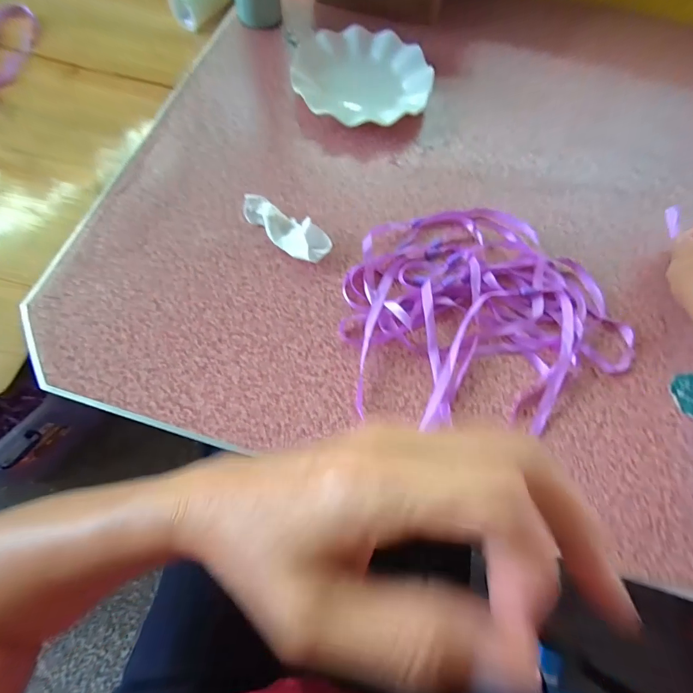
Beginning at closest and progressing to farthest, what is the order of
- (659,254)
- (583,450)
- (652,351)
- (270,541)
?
(270,541) → (583,450) → (652,351) → (659,254)

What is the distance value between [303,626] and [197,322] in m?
0.307

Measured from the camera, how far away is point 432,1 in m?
0.527

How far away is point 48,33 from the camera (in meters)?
0.513

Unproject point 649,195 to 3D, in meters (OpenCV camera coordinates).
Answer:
(0.378, -0.188, 0.439)

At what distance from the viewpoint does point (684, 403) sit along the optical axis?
344mm

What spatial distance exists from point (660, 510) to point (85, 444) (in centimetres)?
120.4

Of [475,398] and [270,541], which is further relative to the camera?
[475,398]

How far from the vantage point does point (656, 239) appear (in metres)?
0.414

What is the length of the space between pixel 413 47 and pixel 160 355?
0.523 meters

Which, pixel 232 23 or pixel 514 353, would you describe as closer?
pixel 514 353

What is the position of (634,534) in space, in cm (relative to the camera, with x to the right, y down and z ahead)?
(24.5, 16.0, 30.0)

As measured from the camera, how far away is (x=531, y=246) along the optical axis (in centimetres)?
39.1

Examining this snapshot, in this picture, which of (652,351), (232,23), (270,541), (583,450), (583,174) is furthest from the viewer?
(232,23)

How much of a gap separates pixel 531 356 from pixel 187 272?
1.206 ft

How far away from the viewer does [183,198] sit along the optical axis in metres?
0.405

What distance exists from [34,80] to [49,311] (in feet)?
1.200

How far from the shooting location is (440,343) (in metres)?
0.358

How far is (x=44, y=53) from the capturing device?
49.4 cm

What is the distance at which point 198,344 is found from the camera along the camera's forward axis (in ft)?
1.142

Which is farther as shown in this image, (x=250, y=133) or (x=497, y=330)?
(x=250, y=133)

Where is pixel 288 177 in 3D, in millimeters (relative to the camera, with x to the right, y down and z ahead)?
(-70, -204, 426)

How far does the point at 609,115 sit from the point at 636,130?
0.144ft
